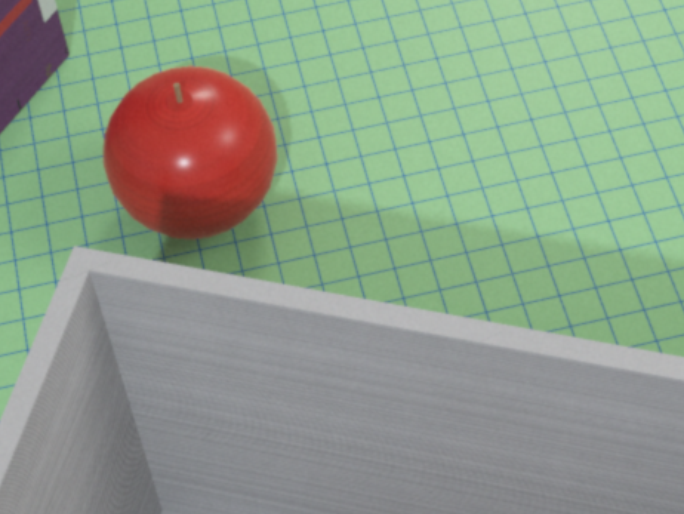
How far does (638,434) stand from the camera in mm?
570

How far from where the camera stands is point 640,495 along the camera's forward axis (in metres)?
0.602

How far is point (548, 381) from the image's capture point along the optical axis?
21.97 inches

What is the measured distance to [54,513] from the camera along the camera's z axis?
58.4cm

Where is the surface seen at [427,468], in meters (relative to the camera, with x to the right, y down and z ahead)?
(0.030, 0.074, 0.625)

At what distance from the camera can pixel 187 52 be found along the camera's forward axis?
33.73 inches

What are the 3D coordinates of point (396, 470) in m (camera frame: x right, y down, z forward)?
(0.019, 0.076, 0.632)

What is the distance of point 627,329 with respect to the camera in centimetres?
75.0

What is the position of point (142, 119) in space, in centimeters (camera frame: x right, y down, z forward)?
(-8.4, -5.8, 74.6)

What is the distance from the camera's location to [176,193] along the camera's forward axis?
0.742m

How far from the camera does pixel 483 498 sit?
0.633 m

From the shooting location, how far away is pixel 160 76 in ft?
2.499
